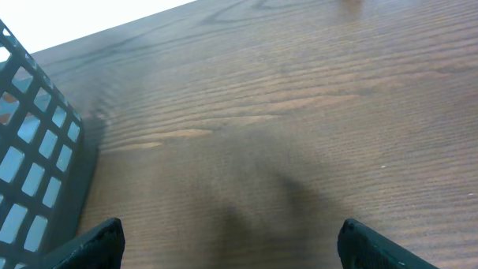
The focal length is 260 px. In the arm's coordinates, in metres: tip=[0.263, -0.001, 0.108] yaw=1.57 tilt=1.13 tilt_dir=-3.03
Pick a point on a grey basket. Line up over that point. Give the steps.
Grey basket: at (30, 192)
Going straight down, the gripper lands: below the image
Gap right in the image ≈ -0.169 m
Gap up in the image ≈ 0.059 m
Image right, in the arm's axes = (cos(yaw), sin(yaw)) = (cos(1.57), sin(1.57)) = (0.001, 1.000)
Image up, in the arm's axes = (-sin(yaw), cos(yaw)) = (-1.000, 0.001)
Move = gap right * image right + gap up * image up = -0.169 * (0.001, 1.000) + 0.059 * (-1.000, 0.001) = (-0.059, -0.169) m
Goal = tip + move = (0.263, -0.001) + (-0.059, -0.169) = (0.204, -0.170) m
Distance to move = sqrt((-0.059)^2 + (-0.169)^2) = 0.179 m
Lined up before moving (within 0.02 m)? 0.179 >= 0.02, so no
